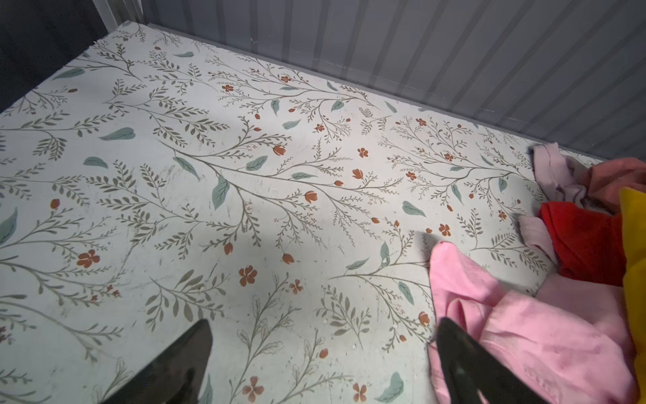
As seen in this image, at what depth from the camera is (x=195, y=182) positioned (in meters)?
0.242

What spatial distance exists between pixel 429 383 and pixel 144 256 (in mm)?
266

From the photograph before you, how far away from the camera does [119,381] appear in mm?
155

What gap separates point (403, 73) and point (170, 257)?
448 millimetres

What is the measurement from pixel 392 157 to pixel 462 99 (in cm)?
24.4

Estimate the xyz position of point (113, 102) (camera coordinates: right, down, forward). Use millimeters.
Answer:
(-250, -111, 270)

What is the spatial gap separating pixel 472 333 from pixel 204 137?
34.2cm

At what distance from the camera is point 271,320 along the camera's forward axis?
19.3 cm

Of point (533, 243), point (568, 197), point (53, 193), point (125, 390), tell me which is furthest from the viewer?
point (568, 197)

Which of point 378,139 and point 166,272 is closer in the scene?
point 166,272

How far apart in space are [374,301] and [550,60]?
47.6 centimetres

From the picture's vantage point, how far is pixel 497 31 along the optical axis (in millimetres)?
353

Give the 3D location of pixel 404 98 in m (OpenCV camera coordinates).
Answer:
(0.164, -0.193, 0.455)

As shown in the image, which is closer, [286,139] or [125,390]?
[125,390]

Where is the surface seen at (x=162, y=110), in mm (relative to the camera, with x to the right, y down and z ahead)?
(-200, -106, 281)

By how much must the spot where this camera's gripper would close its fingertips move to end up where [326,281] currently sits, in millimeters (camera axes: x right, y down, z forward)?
(4, 21, 126)

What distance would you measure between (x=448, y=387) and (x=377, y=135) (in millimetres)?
307

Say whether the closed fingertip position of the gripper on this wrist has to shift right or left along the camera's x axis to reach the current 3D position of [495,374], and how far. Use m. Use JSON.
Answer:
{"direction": "right", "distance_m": 0.050}

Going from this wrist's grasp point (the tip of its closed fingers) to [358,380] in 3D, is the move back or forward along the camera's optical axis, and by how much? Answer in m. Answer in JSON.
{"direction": "forward", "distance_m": 0.091}

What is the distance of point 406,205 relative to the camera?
0.290 metres

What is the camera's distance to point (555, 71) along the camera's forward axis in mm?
387

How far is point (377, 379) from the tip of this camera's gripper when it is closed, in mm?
136

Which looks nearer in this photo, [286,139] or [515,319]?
[515,319]

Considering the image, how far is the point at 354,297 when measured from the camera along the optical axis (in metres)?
0.218

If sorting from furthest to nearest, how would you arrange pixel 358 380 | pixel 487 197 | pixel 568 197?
pixel 568 197 > pixel 487 197 > pixel 358 380

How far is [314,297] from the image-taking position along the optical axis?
0.688 feet

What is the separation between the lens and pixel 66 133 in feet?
0.779
